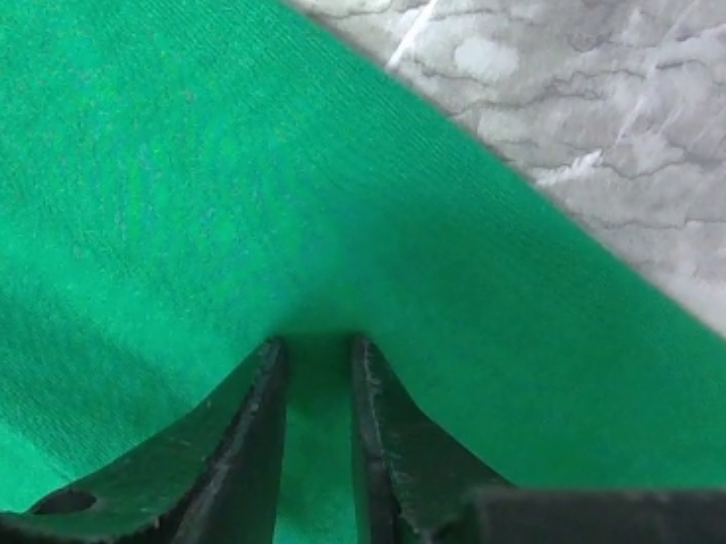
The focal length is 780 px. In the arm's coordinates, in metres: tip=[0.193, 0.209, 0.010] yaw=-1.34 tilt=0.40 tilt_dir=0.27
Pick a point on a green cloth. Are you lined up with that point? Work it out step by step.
Green cloth: at (26, 164)
Where the gripper would land: (315, 359)
Error right in the image ≈ -0.049 m
Error up in the image ≈ 0.040 m
Image right, in the arm's axes = (cos(yaw), sin(yaw)) = (cos(-1.34), sin(-1.34)) = (0.229, -0.973)
Image up, in the arm's axes = (-sin(yaw), cos(yaw)) = (0.973, 0.229)
Move = error right × image right + error up × image up = -0.049 × (0.229, -0.973) + 0.040 × (0.973, 0.229) = (0.028, 0.057) m
New position = tip + move = (0.193, 0.209) + (0.028, 0.057) = (0.221, 0.266) m
Distance to move = √(0.028² + 0.057²) = 0.064 m
Lined up (within 0.02 m)? 0.064 ≥ 0.02, so no
